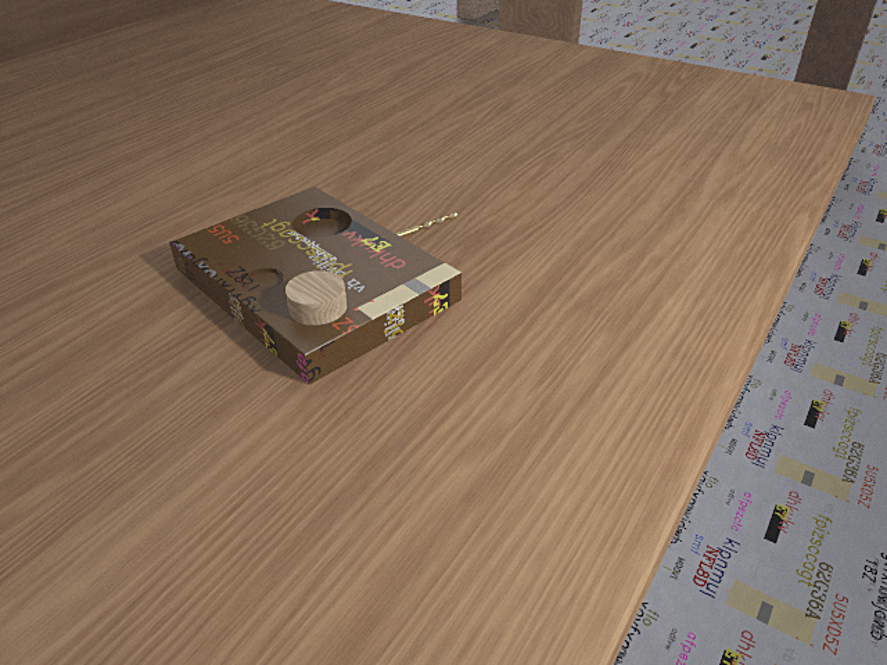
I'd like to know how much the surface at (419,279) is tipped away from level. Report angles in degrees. 0 degrees.
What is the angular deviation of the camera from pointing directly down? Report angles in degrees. 51 degrees.
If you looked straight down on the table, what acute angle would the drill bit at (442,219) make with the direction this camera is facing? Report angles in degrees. 56 degrees.
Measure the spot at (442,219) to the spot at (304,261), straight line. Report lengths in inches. 4.4 inches.
